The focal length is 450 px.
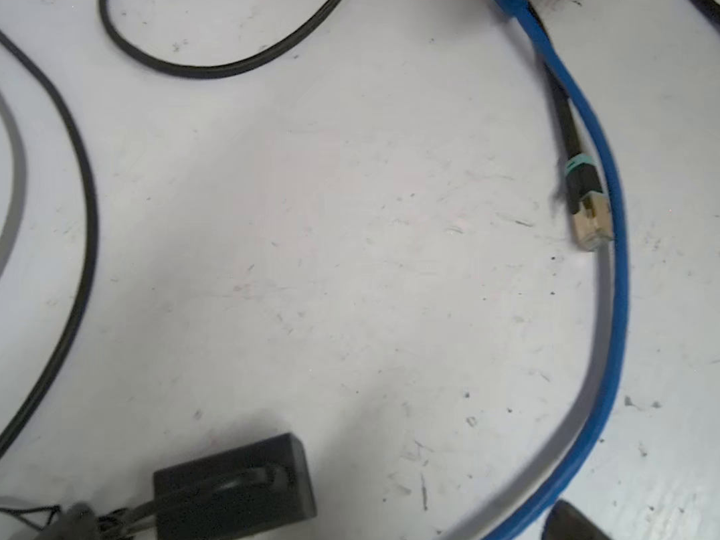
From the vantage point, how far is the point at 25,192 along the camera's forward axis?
0.24 meters

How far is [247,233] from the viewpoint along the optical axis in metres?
0.22

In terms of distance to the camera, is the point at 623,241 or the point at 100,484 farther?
the point at 623,241

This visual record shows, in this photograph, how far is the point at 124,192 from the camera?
23.4cm

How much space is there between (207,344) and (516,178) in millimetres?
166

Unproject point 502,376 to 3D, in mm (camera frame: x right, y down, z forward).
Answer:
(57, 40, 192)

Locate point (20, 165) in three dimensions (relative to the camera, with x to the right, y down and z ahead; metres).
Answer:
(-0.198, -0.057, 0.243)

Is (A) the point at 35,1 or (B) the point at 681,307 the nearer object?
(B) the point at 681,307

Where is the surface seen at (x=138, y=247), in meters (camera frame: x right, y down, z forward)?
(-0.113, -0.011, 0.220)

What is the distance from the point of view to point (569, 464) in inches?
6.94

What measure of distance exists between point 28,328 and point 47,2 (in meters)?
0.24

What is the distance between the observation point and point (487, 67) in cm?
26.1

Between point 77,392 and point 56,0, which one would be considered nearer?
point 77,392

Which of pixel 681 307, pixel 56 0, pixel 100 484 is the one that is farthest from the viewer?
pixel 56 0

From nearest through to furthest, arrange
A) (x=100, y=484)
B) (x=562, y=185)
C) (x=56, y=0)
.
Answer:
(x=100, y=484) → (x=562, y=185) → (x=56, y=0)

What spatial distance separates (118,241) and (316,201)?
0.341 feet

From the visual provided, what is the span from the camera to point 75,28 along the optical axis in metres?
0.29

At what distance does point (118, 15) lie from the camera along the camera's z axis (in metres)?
0.29

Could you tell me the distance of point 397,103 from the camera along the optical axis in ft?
0.83

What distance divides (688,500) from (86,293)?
0.26 m

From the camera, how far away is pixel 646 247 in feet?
0.70

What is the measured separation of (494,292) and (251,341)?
110mm

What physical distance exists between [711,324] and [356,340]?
0.475 feet
